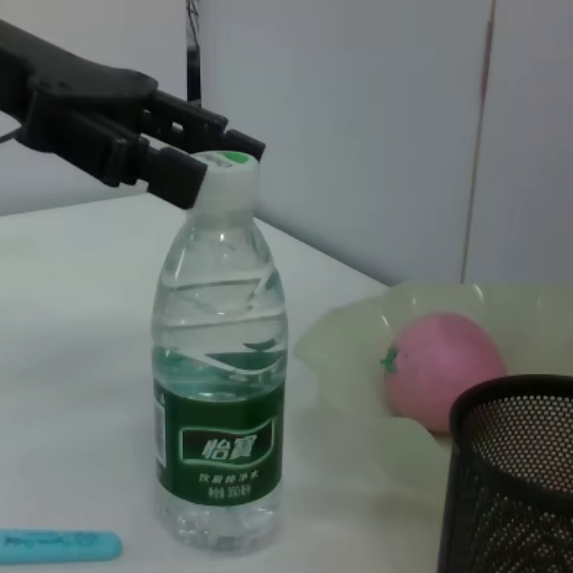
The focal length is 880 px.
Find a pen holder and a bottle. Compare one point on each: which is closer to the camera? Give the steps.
Pen holder: at (531, 553), depth ≈ 28.5 cm
Bottle: at (219, 310), depth ≈ 36.0 cm
Depths: 28.5 < 36.0
Closer to the camera: pen holder
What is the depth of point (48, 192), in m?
0.91
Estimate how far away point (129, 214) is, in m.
0.88
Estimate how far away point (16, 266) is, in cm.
75.5
